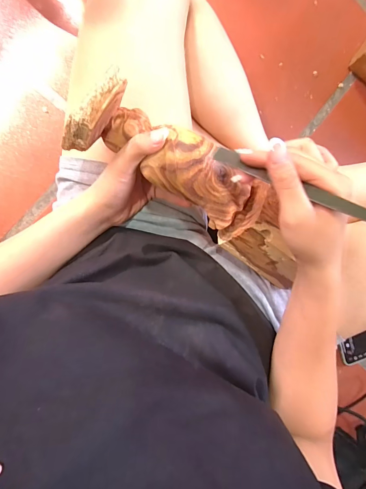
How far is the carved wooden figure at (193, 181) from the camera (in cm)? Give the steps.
Edges: (67, 115), (295, 263)
Real span: about 28.6 cm
Apparent span = sqrt((295 - 67)^2 + (263 - 115)^2) = 272 px
Focal length: about 300 px
Depth = focal length * real span / apparent span = 300 * 28.6 / 272 = 31.5 cm
